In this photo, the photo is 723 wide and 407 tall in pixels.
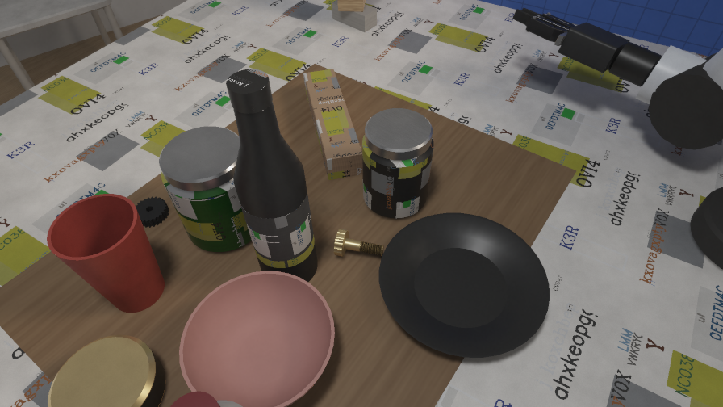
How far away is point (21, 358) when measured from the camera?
0.442 meters

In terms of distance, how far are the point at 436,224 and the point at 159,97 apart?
0.469 metres

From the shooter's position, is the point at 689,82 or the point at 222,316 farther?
the point at 689,82

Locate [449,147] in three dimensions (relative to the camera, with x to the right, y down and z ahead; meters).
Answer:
(0.116, -0.074, 0.627)

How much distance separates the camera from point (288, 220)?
0.408 meters

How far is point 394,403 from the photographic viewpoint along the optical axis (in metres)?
0.410

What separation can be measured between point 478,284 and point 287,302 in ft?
0.635

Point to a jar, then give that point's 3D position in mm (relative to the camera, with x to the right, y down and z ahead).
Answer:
[206,186], at (-146, -16, 442)

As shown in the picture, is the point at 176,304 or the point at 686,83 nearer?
the point at 176,304

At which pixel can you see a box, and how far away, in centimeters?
[333, 125], 60.4 centimeters

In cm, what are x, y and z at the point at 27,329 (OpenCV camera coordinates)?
(-32.6, 12.3, 46.1)

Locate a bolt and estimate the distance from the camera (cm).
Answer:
(354,245), 49.9 cm

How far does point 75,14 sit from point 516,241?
188.3 centimetres

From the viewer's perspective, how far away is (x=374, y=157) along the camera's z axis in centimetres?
48.7

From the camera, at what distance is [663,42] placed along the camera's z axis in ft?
2.569

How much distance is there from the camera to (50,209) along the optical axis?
565 millimetres

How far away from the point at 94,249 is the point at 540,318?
428mm

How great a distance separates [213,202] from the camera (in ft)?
1.491

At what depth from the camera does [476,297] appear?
0.473 meters

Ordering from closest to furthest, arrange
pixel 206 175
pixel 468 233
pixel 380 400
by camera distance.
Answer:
pixel 380 400 < pixel 206 175 < pixel 468 233

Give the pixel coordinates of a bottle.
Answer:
(270, 181)
